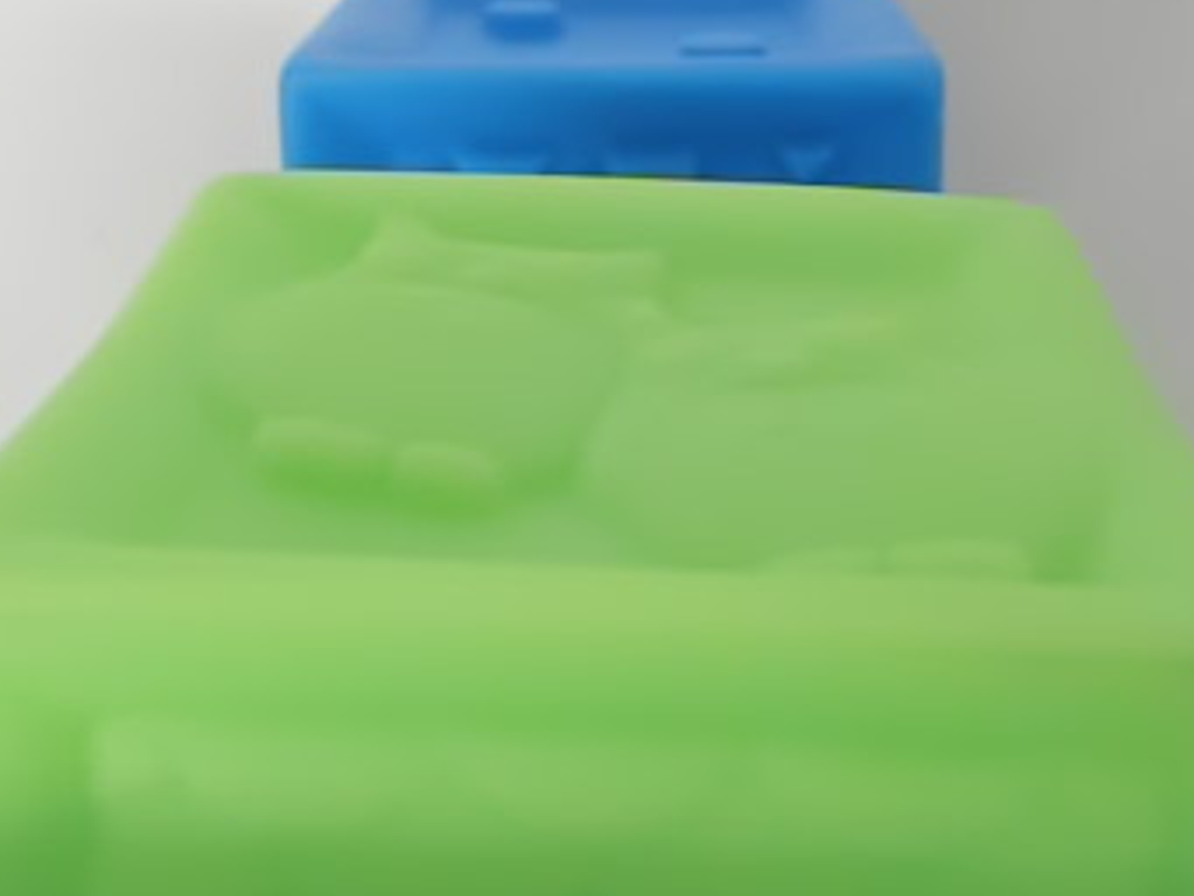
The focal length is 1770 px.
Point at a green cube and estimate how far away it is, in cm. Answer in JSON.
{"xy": [723, 775], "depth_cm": 7.1}
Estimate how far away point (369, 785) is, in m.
0.07
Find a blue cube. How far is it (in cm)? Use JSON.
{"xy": [519, 68], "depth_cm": 14.5}
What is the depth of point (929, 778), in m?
0.07
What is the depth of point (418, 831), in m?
0.07
